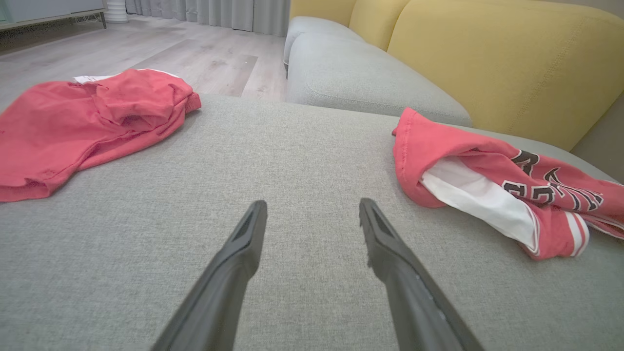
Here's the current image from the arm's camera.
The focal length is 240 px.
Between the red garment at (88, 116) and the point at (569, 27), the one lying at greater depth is the point at (569, 27).
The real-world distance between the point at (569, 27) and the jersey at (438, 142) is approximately 69.3 cm.
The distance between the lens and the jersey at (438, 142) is 24.2 cm.
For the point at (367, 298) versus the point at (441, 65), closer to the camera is the point at (367, 298).
